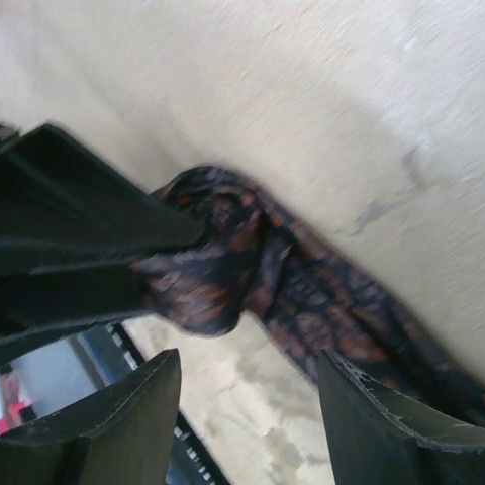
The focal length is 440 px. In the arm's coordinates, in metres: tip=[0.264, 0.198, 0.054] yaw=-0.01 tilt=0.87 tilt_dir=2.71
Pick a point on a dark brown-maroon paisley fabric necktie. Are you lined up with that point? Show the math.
Dark brown-maroon paisley fabric necktie: at (265, 270)
Where the gripper would land if lowered vertically: (324, 310)
Offset right in the picture: about -0.029 m
Offset up in the picture: about 0.009 m
Picture right, in the arm's axes = (cos(yaw), sin(yaw)) = (cos(-0.01), sin(-0.01)) = (1.000, -0.010)
Picture up, in the arm's axes = (-sin(yaw), cos(yaw)) = (0.010, 1.000)
Move = offset right * picture right + offset up * picture up = -0.029 * (1.000, -0.010) + 0.009 * (0.010, 1.000) = (-0.029, 0.009) m
New position = tip + move = (0.264, 0.198) + (-0.029, 0.009) = (0.235, 0.207) m
Distance to move = sqrt((-0.029)^2 + 0.009^2) = 0.030 m
Lined up (within 0.02 m)? 0.030 >= 0.02, so no
